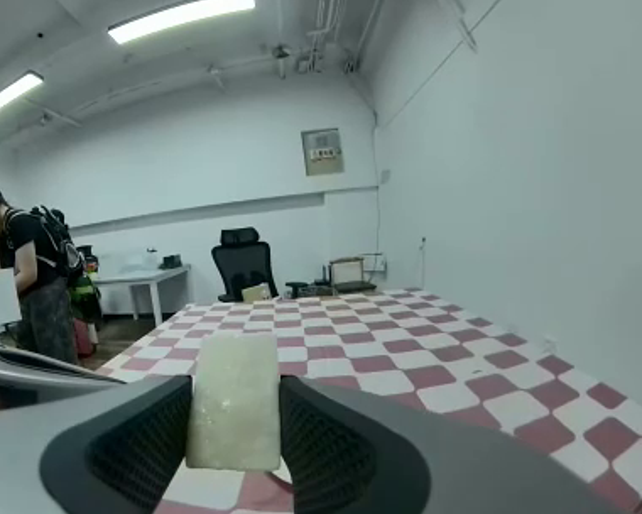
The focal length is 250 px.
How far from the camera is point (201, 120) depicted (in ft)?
8.721

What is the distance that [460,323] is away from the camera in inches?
27.01

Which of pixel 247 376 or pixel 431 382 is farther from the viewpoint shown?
pixel 431 382

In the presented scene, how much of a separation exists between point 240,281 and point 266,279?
22.1 centimetres

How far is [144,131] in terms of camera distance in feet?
8.311

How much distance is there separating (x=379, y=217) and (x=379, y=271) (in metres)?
0.626

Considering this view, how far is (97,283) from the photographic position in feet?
6.050

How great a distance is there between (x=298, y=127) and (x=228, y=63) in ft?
3.538

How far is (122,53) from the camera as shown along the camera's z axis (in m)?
1.733

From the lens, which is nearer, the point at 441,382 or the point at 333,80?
the point at 441,382

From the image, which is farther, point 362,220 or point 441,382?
point 362,220

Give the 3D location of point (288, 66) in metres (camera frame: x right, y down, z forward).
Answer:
(-0.260, -2.294, 2.688)

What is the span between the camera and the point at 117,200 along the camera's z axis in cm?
256.0

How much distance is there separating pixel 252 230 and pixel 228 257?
1.079 ft

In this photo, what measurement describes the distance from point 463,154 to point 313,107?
1.914m

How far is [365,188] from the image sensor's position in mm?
3048

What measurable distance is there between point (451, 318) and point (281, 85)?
3140mm

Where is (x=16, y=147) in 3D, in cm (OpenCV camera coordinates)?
(-485.2, -193.1, 205.7)

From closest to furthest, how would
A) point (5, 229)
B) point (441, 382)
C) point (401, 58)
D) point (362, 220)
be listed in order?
point (441, 382), point (5, 229), point (401, 58), point (362, 220)

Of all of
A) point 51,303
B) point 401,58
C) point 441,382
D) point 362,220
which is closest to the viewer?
point 441,382

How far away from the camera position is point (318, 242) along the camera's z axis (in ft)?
10.122

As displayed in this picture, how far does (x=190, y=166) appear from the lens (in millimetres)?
2693

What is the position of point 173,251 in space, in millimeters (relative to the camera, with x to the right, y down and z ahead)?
(-1825, -75, 2820)
